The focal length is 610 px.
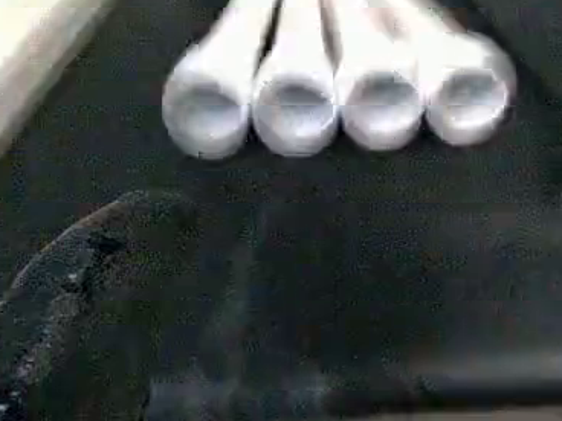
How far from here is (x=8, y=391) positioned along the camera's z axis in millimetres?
60

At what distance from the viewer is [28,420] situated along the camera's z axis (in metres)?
0.061

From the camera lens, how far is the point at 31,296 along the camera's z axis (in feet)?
0.233

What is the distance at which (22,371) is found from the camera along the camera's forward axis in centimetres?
6.2

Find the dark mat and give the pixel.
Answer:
[361, 244]

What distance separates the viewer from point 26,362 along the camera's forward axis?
63 mm

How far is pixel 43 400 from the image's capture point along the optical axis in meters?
0.063

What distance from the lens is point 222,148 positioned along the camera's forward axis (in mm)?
390

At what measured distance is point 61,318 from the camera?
2.68 inches
